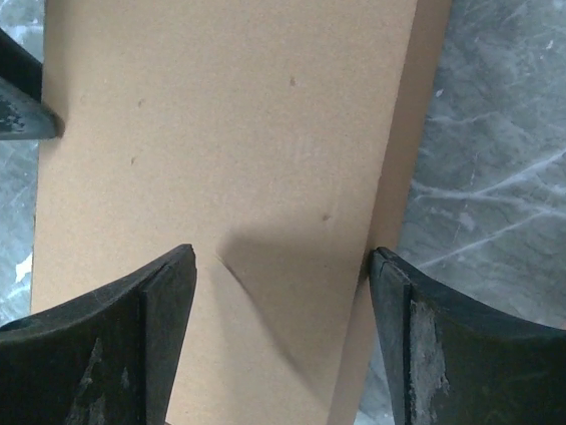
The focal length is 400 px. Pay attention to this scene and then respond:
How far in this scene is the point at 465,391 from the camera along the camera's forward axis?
6.6cm

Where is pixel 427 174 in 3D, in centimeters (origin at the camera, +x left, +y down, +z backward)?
(-7.1, -1.8, -18.9)

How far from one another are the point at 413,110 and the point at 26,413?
0.146 metres

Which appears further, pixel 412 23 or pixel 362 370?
pixel 362 370

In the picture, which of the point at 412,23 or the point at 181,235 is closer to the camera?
the point at 412,23

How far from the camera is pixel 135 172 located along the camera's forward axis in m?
0.177

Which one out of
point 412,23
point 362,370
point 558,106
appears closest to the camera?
point 412,23

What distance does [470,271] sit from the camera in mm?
187

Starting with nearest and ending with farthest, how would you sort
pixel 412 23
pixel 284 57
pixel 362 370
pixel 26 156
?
pixel 412 23
pixel 284 57
pixel 362 370
pixel 26 156

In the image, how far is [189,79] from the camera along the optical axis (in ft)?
0.523

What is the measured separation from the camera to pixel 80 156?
19.4 cm

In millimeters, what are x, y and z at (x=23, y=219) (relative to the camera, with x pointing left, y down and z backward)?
(206, 5, -319)

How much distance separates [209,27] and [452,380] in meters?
0.145

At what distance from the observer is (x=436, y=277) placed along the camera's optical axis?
0.194 metres

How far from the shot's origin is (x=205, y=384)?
0.168m

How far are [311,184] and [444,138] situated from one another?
0.278 feet

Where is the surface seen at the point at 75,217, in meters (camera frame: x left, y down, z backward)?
(0.103, 0.002, -0.199)

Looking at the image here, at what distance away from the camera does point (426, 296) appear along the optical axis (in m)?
0.092

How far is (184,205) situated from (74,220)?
0.072 meters

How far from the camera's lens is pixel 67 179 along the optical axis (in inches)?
7.85

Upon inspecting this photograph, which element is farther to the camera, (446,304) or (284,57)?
(284,57)

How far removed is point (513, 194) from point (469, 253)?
33 mm

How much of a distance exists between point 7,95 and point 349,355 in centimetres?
19.1
